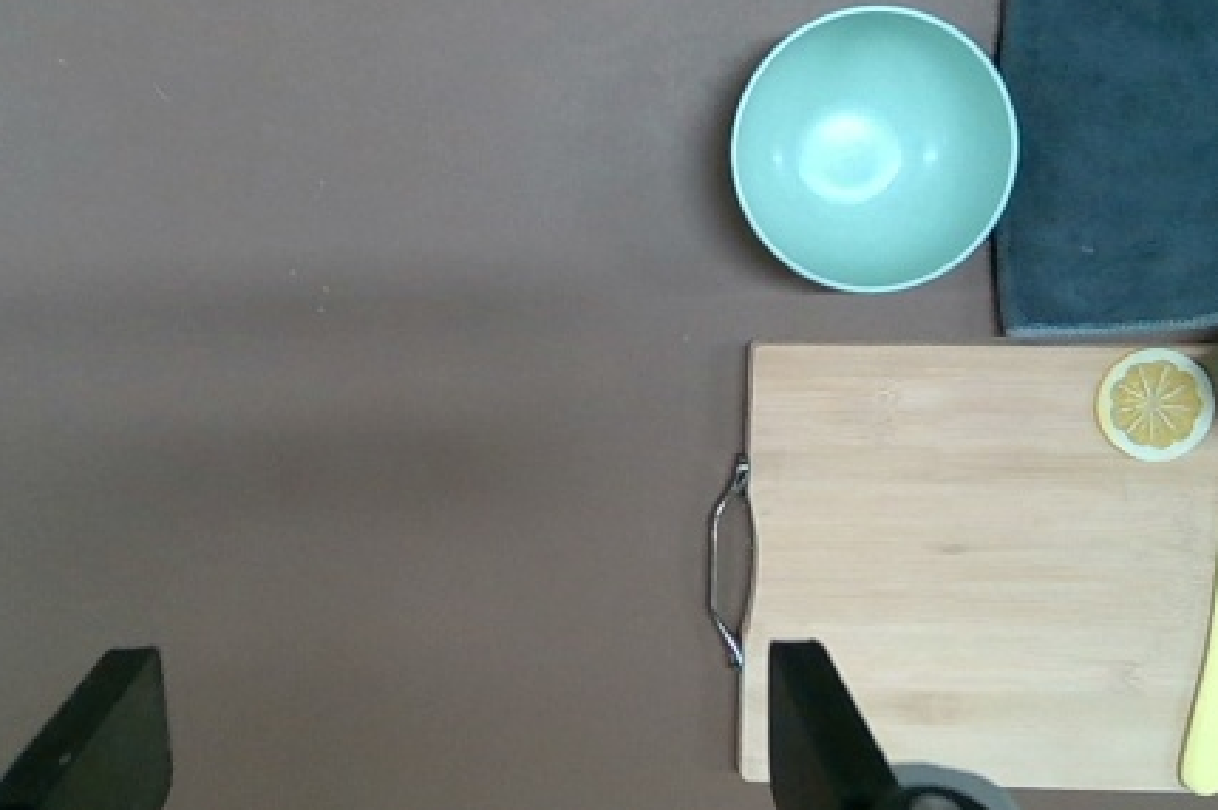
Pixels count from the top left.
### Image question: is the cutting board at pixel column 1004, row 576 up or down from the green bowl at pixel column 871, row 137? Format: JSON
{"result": "down"}

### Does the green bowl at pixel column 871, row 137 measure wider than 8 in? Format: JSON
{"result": false}

